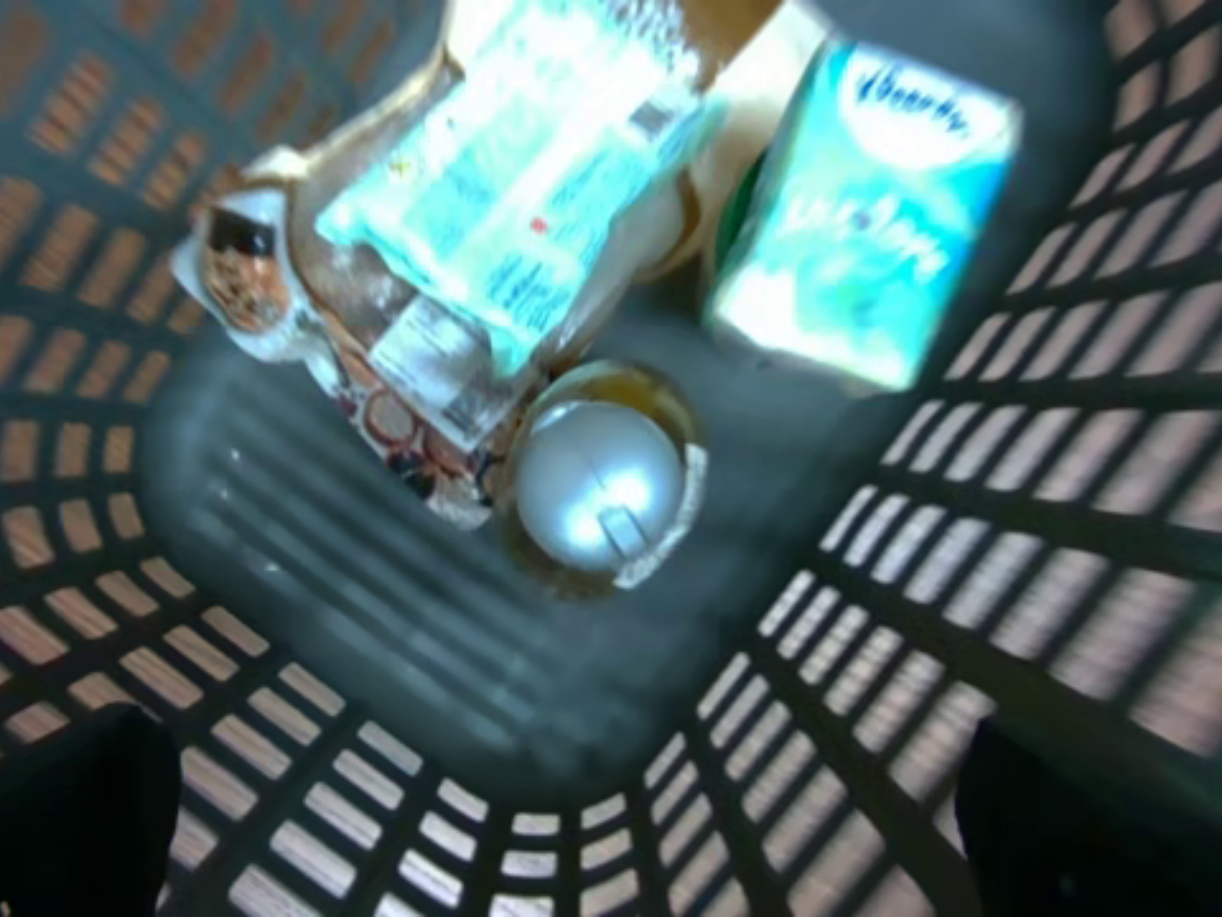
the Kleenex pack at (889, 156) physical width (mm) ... 52
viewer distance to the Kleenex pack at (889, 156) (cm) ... 19.5
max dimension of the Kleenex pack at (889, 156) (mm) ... 75
